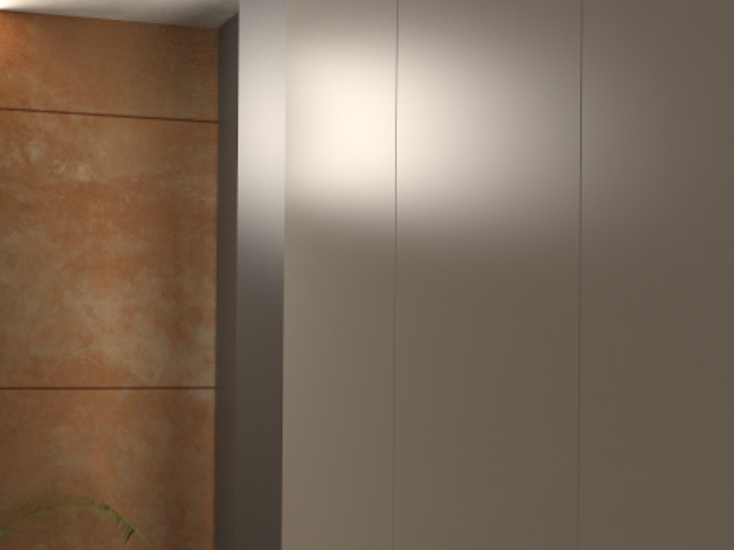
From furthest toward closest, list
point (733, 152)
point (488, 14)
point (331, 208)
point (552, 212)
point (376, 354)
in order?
point (331, 208), point (376, 354), point (488, 14), point (552, 212), point (733, 152)

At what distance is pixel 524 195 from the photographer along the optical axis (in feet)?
8.09

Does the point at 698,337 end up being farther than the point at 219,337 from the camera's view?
No

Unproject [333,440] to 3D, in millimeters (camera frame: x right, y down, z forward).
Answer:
(-78, 383, 3377)

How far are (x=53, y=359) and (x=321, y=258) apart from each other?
6.43 ft

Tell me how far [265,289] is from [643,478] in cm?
241

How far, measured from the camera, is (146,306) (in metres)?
5.27

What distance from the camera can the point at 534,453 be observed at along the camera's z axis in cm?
240

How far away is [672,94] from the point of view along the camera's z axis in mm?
2040

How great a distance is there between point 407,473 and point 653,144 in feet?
3.55

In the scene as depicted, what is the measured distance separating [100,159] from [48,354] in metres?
0.72

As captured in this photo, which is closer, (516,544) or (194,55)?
(516,544)

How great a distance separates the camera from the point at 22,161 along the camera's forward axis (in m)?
5.14

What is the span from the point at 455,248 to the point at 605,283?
58 centimetres

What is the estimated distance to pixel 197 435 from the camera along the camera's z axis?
5.31m

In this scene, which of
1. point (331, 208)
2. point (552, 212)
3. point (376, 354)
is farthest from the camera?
point (331, 208)

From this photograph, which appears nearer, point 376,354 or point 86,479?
point 376,354

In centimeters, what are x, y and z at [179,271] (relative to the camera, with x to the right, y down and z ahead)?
(-68, -1, 532)

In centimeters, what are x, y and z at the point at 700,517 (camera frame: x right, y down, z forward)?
(44, 32, 194)

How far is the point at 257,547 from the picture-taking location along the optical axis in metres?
4.37

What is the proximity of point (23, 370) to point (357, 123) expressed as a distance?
229 centimetres

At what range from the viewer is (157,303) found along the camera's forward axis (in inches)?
208

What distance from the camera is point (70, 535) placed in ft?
16.9
